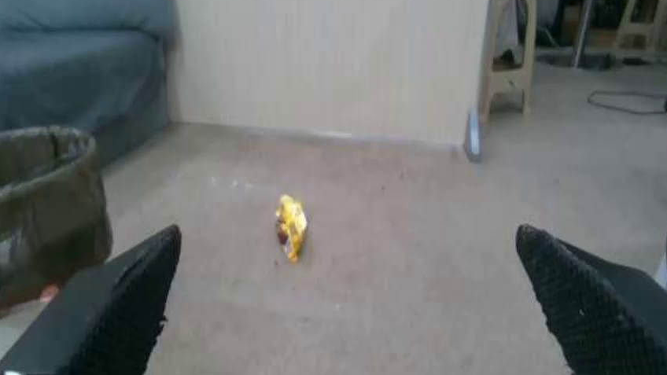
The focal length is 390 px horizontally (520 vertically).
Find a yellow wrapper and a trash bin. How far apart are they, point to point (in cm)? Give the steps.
Yellow wrapper: at (292, 227), depth ≈ 93.3 cm
Trash bin: at (12, 218), depth ≈ 49.4 cm
Offset across the image ≈ 33.6 cm
Depth offset = 93.3 - 49.4 = 43.9 cm
Total distance = √(offset across the image² + depth offset²) = √(33.6² + 43.9²) = 55.3 cm
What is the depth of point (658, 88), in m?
2.191
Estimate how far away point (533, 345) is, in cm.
65.8
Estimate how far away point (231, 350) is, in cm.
66.2
